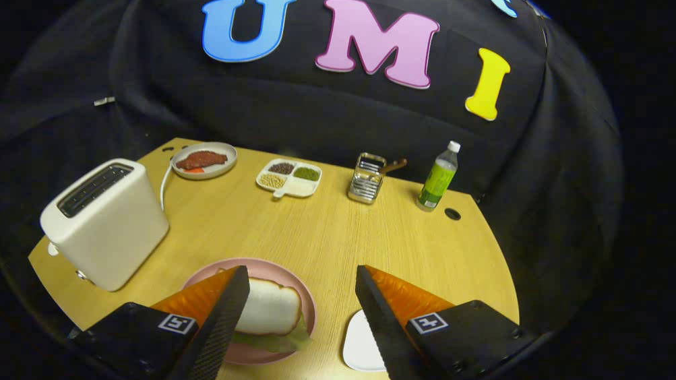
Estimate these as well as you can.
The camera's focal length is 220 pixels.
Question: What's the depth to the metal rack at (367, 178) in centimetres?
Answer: 55.1

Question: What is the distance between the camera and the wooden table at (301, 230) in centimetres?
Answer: 43.7

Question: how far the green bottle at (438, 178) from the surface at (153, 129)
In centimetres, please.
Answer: 109.7

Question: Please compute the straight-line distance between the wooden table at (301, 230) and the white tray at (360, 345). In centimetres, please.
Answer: 27.9

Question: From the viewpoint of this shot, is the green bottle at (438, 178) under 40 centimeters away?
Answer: nope

